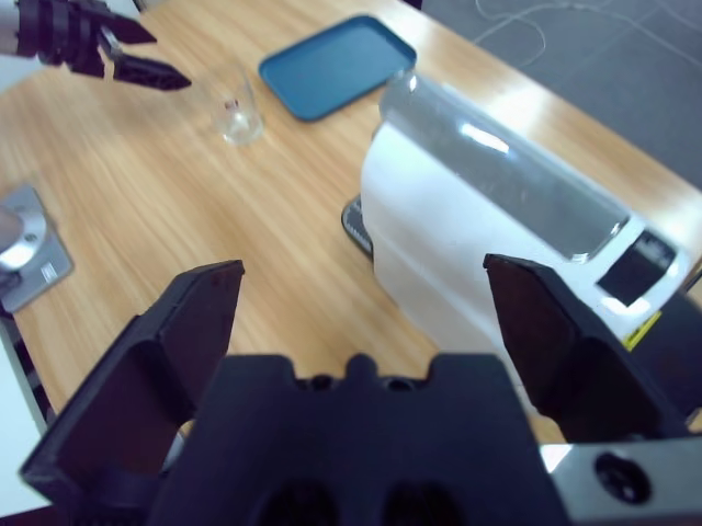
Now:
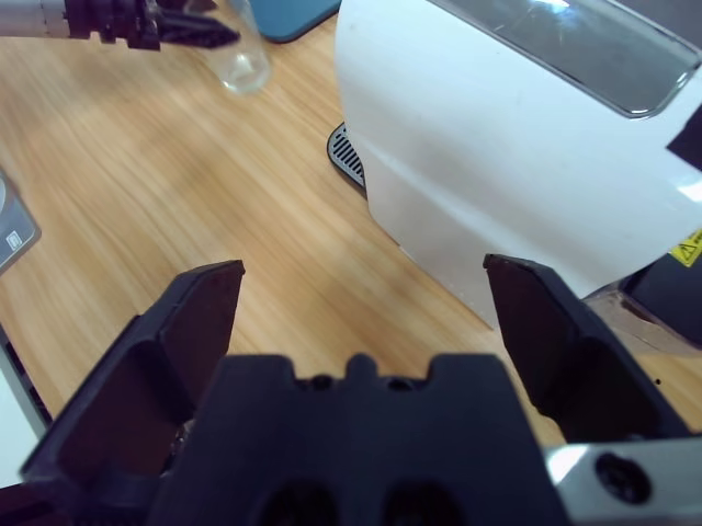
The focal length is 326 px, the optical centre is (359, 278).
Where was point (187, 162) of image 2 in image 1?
[216, 216]
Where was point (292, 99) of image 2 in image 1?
[313, 170]
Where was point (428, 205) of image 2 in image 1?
[425, 285]
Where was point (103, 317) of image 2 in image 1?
hidden
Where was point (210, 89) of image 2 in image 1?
[240, 153]
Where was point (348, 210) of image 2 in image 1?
[355, 271]
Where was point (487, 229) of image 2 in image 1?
[471, 313]
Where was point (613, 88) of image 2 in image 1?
[561, 236]
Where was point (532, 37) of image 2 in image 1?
[506, 193]
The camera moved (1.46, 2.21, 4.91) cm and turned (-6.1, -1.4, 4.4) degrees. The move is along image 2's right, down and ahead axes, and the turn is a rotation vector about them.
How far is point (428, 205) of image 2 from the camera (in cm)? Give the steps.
In image 1: (425, 285)
Lens distortion: small
With the camera's turn undone = (425, 285) rotated by (6.1, 1.4, -4.4) degrees = (433, 245)
Parallax in y = 245 − 205 = 40 px
Pixels from centre = 245 − 278 = -33 px
Depth = (focal length × move down − pixels from centre × move ahead) ÷ parallax = (326 × 2.21 − (-33) × 4.91) ÷ 40 = (720.46 − (-162.03)) ÷ 40 = 882.49 ÷ 40 = 22.1 cm
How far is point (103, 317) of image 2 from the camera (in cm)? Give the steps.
In image 1: hidden, so can't triangulate
Depth by eye ≈ 34.6 cm
